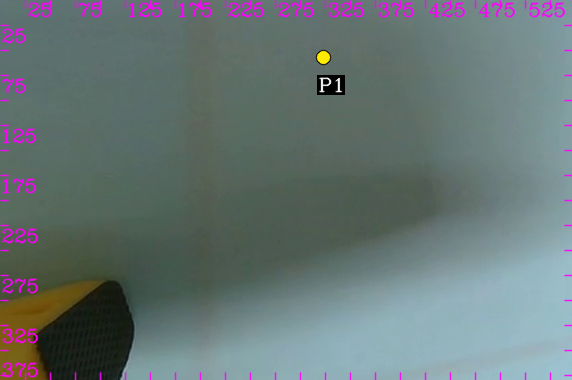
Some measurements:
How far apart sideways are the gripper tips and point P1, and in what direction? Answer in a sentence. The horizontal offset in the image from the tool tip to point P1 is 0.6 centimeters to the left.
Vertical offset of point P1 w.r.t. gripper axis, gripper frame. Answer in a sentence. In the gripper's frame, point P1 sits relative to its pointing line, up or down, at 3.9 centimeters up.
